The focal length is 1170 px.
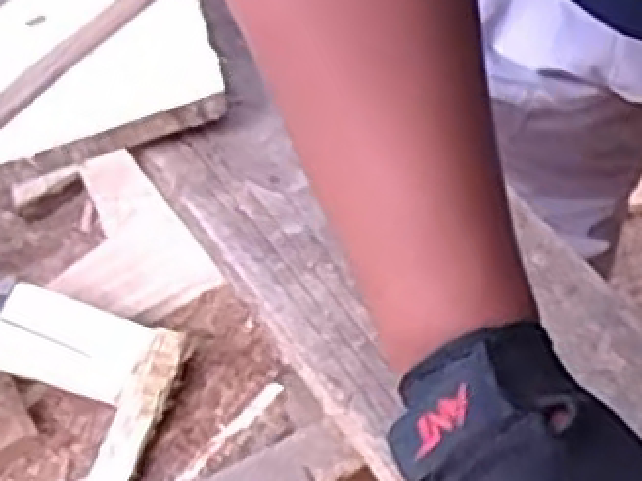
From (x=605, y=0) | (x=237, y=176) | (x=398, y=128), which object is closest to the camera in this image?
(x=398, y=128)

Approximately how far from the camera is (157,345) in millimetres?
1279

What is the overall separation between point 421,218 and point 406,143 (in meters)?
0.027

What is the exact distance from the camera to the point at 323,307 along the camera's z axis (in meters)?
0.596

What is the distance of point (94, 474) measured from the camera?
121.7cm

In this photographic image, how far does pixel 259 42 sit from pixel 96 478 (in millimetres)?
889

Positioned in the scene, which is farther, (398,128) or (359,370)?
(359,370)

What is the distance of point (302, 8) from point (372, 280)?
99 millimetres

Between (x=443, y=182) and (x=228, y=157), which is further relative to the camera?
(x=228, y=157)

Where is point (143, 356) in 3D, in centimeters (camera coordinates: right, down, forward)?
(-19.5, 12.8, 129.4)

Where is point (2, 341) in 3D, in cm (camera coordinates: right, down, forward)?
(-35.9, 11.4, 133.3)

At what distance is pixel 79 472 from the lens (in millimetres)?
1271

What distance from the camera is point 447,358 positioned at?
1.320ft

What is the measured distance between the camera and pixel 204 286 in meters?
1.396

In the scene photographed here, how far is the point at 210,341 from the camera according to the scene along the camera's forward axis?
1339 millimetres

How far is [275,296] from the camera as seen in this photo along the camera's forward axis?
1.980ft

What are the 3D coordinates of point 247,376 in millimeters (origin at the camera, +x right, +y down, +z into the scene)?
(-81, 151, 1298)

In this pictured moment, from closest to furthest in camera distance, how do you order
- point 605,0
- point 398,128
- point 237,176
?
point 398,128 < point 605,0 < point 237,176

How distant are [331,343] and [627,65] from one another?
0.672 feet

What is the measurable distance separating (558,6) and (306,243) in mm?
180

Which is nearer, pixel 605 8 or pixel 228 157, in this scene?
pixel 605 8

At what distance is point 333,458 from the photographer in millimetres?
576

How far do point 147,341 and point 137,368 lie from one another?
0.060 metres
